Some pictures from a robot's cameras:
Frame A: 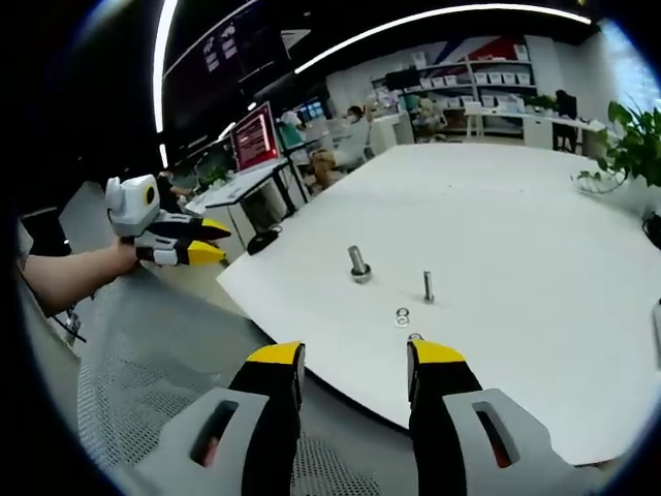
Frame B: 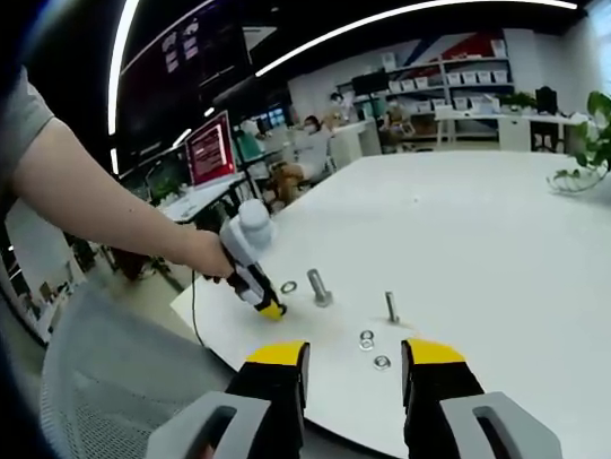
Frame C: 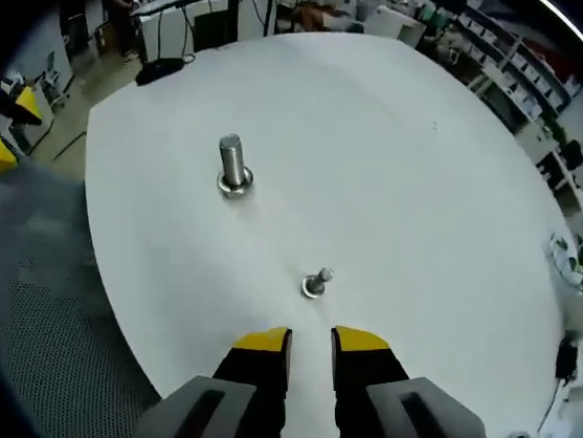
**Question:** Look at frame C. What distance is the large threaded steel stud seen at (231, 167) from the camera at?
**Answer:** around 197 millimeters

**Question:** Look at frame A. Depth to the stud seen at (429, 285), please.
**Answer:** around 288 millimeters

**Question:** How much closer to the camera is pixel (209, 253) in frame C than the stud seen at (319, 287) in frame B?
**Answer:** 181 millimeters

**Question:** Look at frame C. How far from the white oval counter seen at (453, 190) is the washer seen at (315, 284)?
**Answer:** around 282 millimeters

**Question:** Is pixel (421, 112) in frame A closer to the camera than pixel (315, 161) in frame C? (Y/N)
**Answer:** N

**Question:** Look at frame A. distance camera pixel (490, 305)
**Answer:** around 260 millimeters

